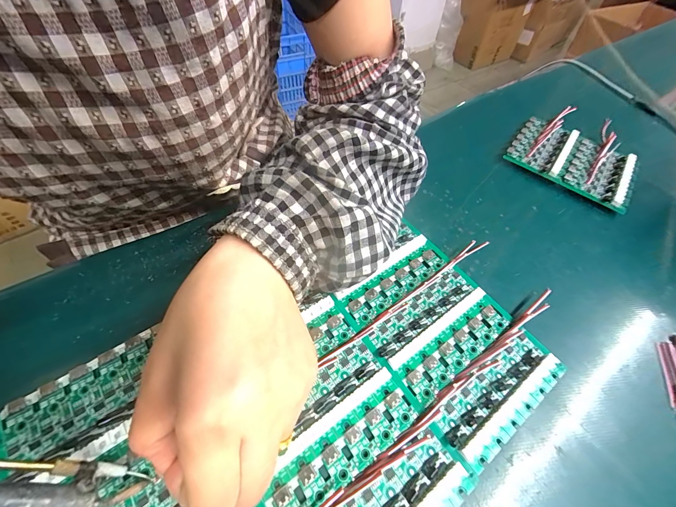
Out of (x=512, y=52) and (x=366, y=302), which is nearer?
(x=366, y=302)

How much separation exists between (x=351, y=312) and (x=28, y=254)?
55.94 inches

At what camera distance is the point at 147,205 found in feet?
0.791

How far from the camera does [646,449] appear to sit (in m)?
0.186

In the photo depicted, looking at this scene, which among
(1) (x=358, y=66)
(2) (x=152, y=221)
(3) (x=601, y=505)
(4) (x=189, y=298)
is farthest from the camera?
(2) (x=152, y=221)

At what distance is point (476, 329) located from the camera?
22.0 cm

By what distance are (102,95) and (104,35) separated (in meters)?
0.029

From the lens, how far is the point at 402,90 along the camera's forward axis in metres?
0.227

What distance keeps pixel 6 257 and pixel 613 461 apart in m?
1.594

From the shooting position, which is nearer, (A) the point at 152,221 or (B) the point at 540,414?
(B) the point at 540,414

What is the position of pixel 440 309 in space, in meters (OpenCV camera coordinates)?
(0.077, 0.042, 0.227)

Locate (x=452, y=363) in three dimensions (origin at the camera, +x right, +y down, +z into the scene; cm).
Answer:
(7.9, 7.6, 20.7)

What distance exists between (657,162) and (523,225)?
336mm

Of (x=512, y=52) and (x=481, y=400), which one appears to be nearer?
(x=481, y=400)

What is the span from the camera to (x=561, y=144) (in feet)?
1.115

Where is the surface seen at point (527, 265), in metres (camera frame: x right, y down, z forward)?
(0.165, 0.010, 0.261)

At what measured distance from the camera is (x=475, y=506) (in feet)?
0.542

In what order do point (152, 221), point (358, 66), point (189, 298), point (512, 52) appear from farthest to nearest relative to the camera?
point (512, 52), point (152, 221), point (358, 66), point (189, 298)

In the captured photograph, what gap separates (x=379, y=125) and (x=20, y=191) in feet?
0.795

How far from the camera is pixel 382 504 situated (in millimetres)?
162

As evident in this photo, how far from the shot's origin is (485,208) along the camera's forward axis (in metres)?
0.297

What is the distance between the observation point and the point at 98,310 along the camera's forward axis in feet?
0.709

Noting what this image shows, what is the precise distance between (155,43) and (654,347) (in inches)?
14.89
